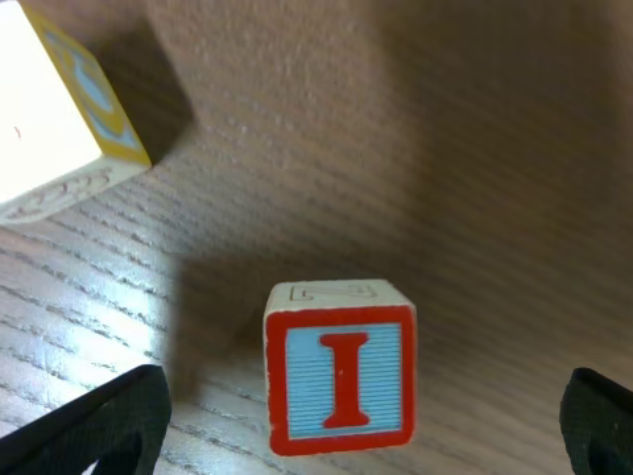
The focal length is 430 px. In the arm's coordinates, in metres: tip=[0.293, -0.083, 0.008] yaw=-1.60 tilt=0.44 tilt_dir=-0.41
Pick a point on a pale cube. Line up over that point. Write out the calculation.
Pale cube: at (16, 119)
Where the gripper would land: (357, 389)
Error right in the image ≈ -0.062 m
Error up in the image ≈ 0.054 m
Image right, in the arm's axes = (cos(yaw), sin(yaw)) = (cos(-1.60), sin(-1.60)) = (-0.029, -1.000)
Image up, in the arm's axes = (-sin(yaw), cos(yaw)) = (1.000, -0.029)
Move = error right · image right + error up · image up = -0.062 · (-0.029, -1.000) + 0.054 · (1.000, -0.029) = (0.056, 0.060) m
Goal = tip + move = (0.293, -0.083) + (0.056, 0.060) = (0.349, -0.023) m
Length of the move = √(0.056² + 0.060²) = 0.082 m
Already lined up (within 0.02 m)? 0.082 ≥ 0.02, so no
